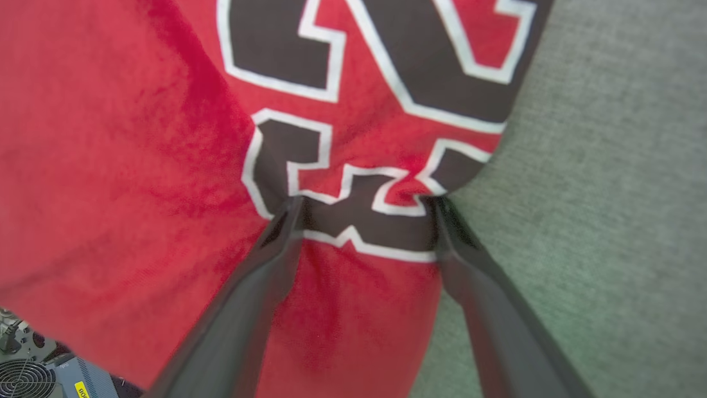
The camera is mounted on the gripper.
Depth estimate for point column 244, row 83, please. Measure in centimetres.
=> about 8.3cm
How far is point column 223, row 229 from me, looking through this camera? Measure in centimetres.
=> about 11.3cm
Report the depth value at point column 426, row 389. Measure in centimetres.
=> about 10.6cm
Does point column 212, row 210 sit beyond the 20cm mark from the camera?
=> no
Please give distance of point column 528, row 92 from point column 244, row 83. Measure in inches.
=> about 3.0in
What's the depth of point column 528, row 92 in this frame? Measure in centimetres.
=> about 8.1cm
